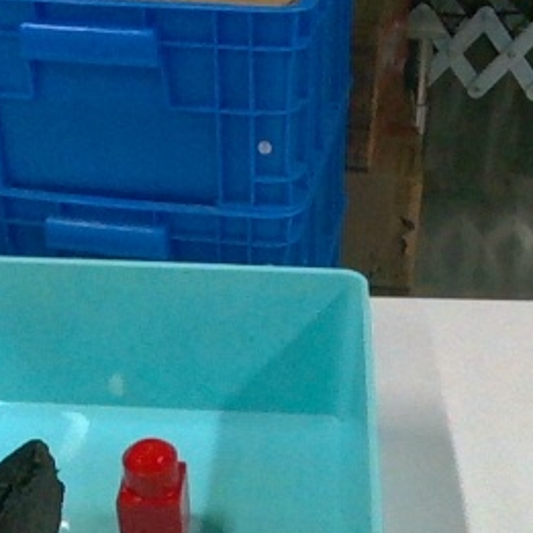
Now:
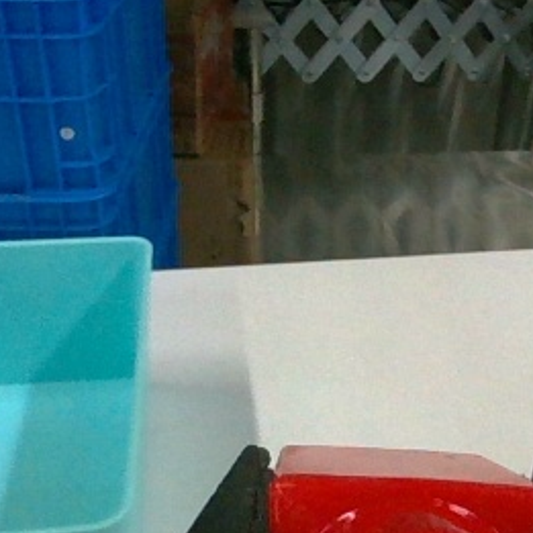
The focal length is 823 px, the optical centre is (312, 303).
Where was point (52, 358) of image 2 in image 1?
[248, 386]
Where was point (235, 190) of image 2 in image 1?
[402, 208]
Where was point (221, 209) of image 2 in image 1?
[385, 225]
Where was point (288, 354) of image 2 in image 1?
[488, 403]
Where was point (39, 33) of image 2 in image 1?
[251, 45]
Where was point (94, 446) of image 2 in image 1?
[291, 488]
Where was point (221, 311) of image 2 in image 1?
[413, 347]
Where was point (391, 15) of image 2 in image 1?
out of view
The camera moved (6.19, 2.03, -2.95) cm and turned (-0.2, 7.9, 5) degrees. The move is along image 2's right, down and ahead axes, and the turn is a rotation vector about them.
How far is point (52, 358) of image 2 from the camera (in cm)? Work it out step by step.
In image 1: (248, 386)
Lens distortion: small
Without the rotation = (248, 386) rotated by (0.2, -7.9, -5) degrees = (140, 395)
Disparity in x = 140 - 52 = 88 px
Pixels from centre = 140 - 312 = -172 px
Depth = (focal length × move right - pixels from centre × move ahead) / disparity = (823 × 6.19 - (-172) × (-2.95)) / 88 = (5094.37 - 507.4) / 88 = 4586.97 / 88 = 52.1 cm
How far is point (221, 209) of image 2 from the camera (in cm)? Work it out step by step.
In image 1: (385, 225)
Lens distortion: small
Without the rotation = (385, 225) rotated by (0.2, -7.9, -5) degrees = (264, 221)
Disparity in x = 264 - 221 = 43 px
Pixels from centre = 264 - 312 = -48 px
Depth = (focal length × move right - pixels from centre × move ahead) / disparity = (823 × 6.19 - (-48) × (-2.95)) / 43 = (5094.37 - 141.6) / 43 = 4952.77 / 43 = 115.2 cm
